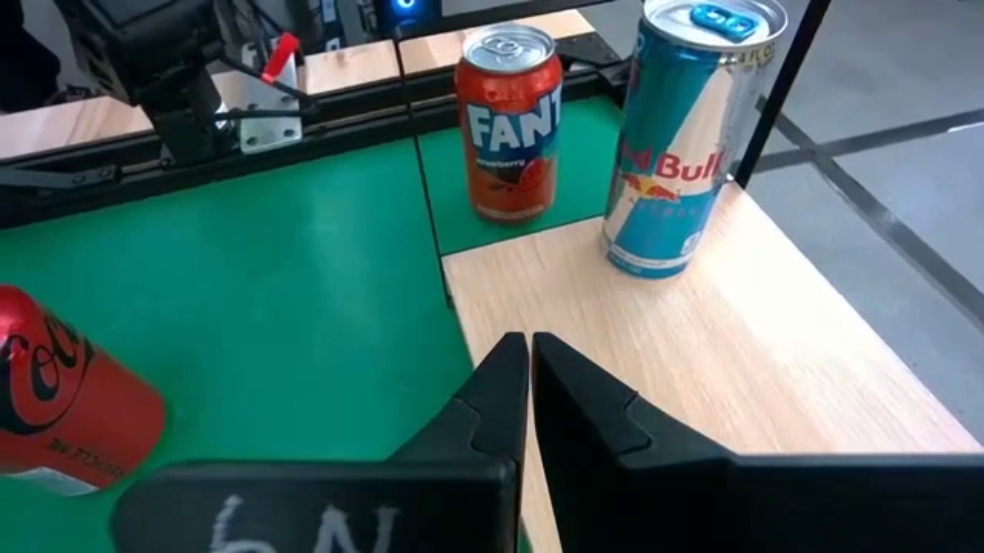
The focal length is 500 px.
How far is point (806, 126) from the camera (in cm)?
172.5
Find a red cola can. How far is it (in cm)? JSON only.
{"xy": [63, 401], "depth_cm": 21.8}
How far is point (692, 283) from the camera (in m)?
0.272
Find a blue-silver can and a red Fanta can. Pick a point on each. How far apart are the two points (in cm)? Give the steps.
Blue-silver can: pixel (686, 139), depth ≈ 20.2 cm
Red Fanta can: pixel (511, 125), depth ≈ 29.9 cm
Difference in the image plane ≈ 7.5 cm
Depth difference = 29.9 - 20.2 = 9.7 cm
Total distance = sqrt(difference in the image plane^2 + depth difference^2) = sqrt(7.5^2 + 9.7^2) = 12.3 cm
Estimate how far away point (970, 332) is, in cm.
120.0
